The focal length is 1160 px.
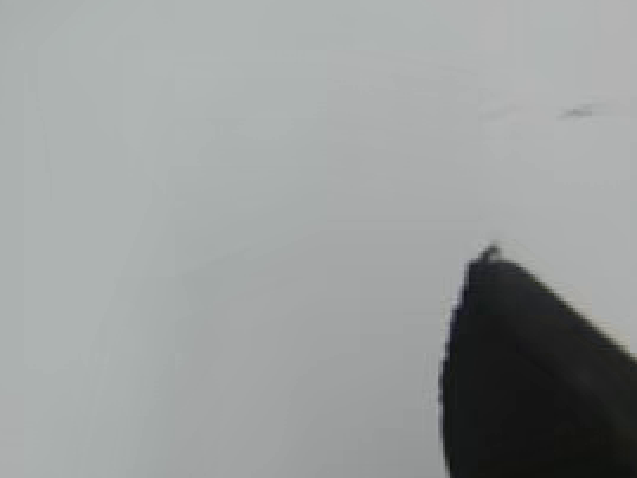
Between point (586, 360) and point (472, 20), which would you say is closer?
point (586, 360)

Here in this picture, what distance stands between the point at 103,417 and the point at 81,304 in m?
0.036

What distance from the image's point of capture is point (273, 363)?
351mm

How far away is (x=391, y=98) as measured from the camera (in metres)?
0.398

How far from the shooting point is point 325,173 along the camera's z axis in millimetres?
382

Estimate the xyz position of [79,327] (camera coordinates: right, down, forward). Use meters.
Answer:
(-0.072, 0.027, 0.350)

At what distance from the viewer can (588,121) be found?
39.9 centimetres

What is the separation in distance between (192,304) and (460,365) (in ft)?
0.798

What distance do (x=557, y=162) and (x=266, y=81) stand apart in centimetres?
9.9

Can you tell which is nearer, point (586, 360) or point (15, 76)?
point (586, 360)

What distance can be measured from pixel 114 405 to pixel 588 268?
0.495 feet

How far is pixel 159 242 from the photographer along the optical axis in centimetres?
36.6

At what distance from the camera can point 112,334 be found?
350 mm

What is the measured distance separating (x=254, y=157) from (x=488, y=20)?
0.333ft

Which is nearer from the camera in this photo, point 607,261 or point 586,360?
point 586,360

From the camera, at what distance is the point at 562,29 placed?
417mm

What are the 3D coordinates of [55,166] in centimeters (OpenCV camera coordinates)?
(-8.6, -2.3, 37.5)

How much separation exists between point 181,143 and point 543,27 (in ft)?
0.445

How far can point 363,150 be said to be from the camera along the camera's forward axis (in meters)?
0.387

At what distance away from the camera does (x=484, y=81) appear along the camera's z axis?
0.404 m

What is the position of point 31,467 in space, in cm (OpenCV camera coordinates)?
(-8.1, 6.5, 33.0)
